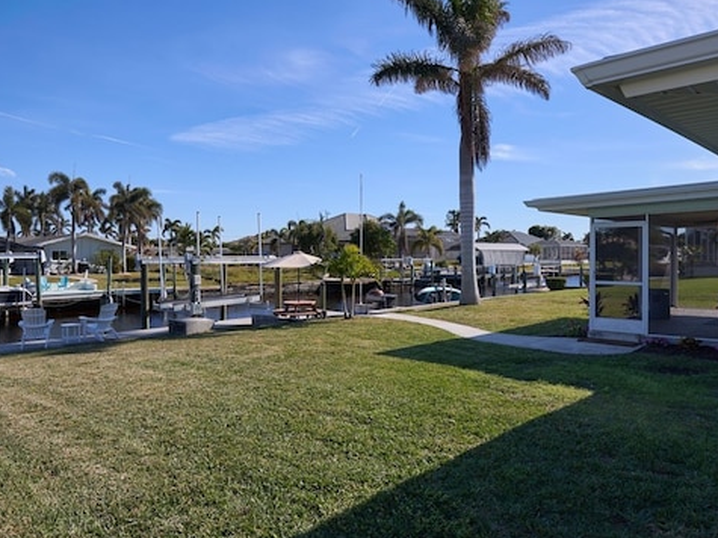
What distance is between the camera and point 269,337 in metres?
13.1

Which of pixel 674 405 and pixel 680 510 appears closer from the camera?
pixel 680 510

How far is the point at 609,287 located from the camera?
41.6 feet

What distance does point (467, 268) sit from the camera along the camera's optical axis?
69.8 feet

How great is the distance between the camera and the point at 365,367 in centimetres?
928

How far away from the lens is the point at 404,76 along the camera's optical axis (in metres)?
20.0

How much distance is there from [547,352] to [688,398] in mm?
3689

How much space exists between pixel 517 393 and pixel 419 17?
52.5 feet

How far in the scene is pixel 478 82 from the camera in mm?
20263

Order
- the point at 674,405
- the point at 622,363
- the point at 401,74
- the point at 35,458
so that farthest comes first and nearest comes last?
1. the point at 401,74
2. the point at 622,363
3. the point at 674,405
4. the point at 35,458

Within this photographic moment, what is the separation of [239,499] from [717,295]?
14.4 m

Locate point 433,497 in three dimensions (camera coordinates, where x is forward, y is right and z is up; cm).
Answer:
(430, 54, -170)

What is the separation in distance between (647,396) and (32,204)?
2952 inches

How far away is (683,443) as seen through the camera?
5.55 metres

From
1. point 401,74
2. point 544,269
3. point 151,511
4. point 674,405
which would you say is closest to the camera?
point 151,511

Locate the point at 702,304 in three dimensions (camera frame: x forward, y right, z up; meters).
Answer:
(15.50, 8.98, -0.92)

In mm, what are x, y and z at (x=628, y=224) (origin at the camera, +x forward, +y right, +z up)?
(12351, 5682, 958)

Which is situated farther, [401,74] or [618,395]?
[401,74]

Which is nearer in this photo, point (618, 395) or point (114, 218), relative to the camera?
point (618, 395)

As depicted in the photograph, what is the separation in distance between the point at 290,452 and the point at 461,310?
14.7 metres

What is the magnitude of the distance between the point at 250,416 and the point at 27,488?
2444 mm

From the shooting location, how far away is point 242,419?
20.5 feet

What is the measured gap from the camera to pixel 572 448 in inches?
213
